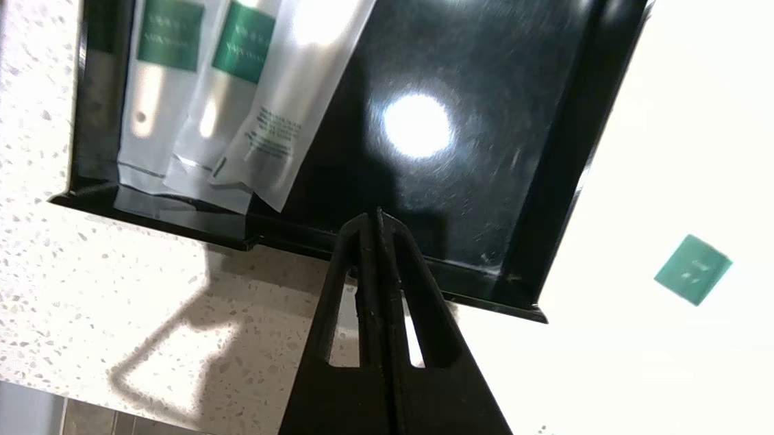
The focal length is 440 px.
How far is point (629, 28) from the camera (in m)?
0.173
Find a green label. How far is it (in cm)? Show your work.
Location: (245, 38)
Opposite edges: (221, 35), (268, 50)
Apparent size = √((268 - 221)² + (50 - 35)²) = 49 px
Physical size ≈ 2.1 cm
Distance = focal length × physical size / apparent size = 440 × 2.1 / 49 = 18.9 cm
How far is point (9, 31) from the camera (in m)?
0.209
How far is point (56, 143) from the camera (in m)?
0.221
